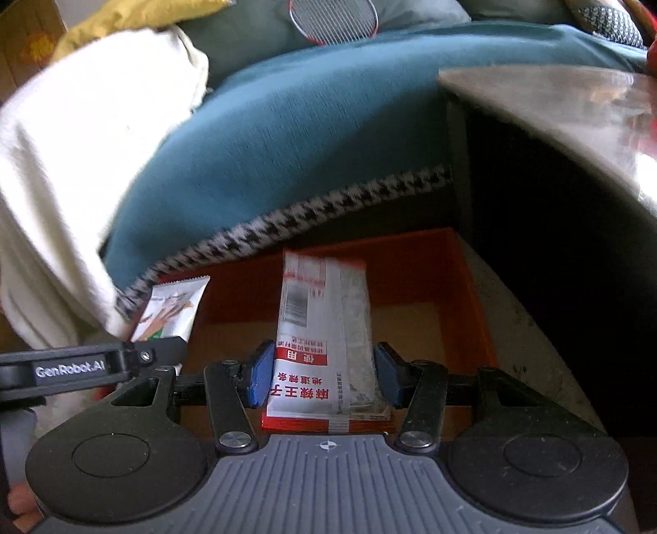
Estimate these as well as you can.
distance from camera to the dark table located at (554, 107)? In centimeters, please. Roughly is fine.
Depth: 12 cm.
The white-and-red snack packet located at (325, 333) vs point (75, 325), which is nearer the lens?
The white-and-red snack packet located at (325, 333) is nearer.
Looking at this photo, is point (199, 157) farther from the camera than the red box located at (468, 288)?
Yes
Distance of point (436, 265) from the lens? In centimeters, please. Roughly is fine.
24 cm.
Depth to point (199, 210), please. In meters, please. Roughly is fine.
0.24 m, roughly.
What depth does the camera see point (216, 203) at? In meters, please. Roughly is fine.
0.24 m.
